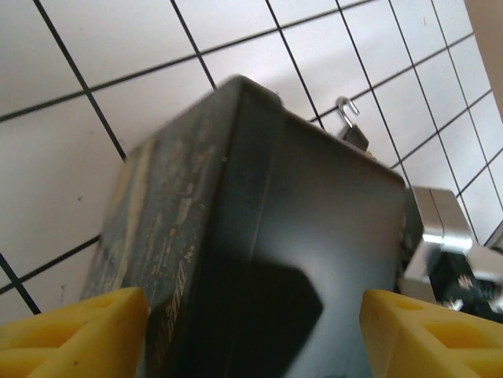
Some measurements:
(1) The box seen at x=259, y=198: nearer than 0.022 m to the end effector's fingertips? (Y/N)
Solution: N
